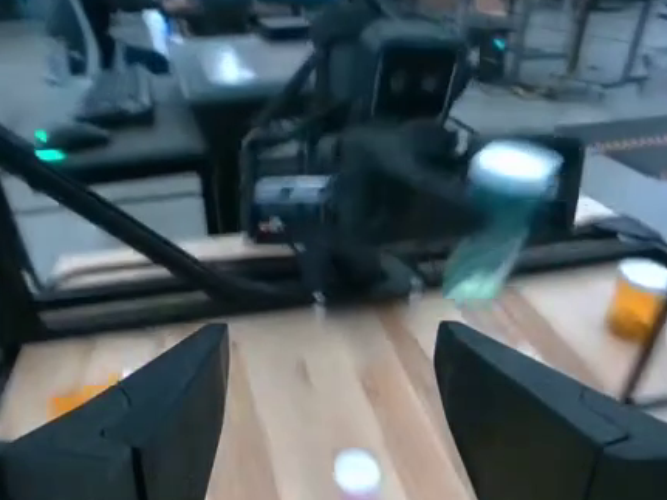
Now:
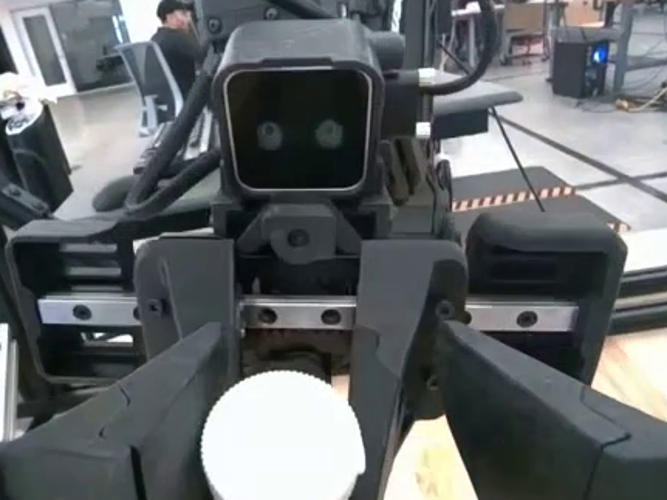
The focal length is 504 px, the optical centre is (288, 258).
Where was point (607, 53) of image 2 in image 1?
[507, 41]
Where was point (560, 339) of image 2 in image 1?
hidden
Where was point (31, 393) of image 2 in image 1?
[1, 323]
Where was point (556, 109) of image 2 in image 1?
hidden
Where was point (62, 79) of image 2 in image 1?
out of view
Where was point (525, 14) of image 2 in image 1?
out of view
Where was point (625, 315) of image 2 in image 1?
[518, 261]
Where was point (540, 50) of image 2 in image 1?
hidden
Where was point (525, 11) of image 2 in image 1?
out of view
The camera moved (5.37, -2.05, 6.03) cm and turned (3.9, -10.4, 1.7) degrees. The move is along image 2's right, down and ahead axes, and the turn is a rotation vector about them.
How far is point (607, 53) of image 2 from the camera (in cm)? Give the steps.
Match in image 1: (507, 41)
Lens distortion: small
With the camera's turn undone = (507, 41) rotated by (-3.9, 10.4, -1.7) degrees = (611, 53)
Parallax in x = 611 - 607 = 4 px, too small to triangulate
Estimated depth ≈ 406.0 cm
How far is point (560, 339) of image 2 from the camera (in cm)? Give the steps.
Match in image 1: hidden, so can't triangulate
Estimated depth ≈ 15.9 cm
